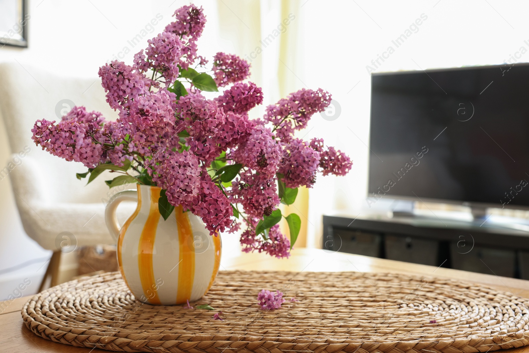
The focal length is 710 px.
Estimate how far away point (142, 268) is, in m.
1.03
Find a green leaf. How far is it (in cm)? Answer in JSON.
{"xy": [102, 169], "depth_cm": 101.1}
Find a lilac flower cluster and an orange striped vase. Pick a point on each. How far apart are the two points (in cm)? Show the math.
Lilac flower cluster: pixel (296, 111), depth: about 105.1 cm
Orange striped vase: pixel (163, 250), depth: about 102.5 cm
Difference in the image plane: about 28.1 cm
Depth difference = 105.1 - 102.5 = 2.6 cm
Total distance = sqrt(difference in the image plane^2 + depth difference^2) = sqrt(28.1^2 + 2.6^2) = 28.2 cm
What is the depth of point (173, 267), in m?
1.03
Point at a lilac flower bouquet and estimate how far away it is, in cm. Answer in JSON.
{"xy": [201, 137], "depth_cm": 95.8}
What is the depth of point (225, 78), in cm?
109.5
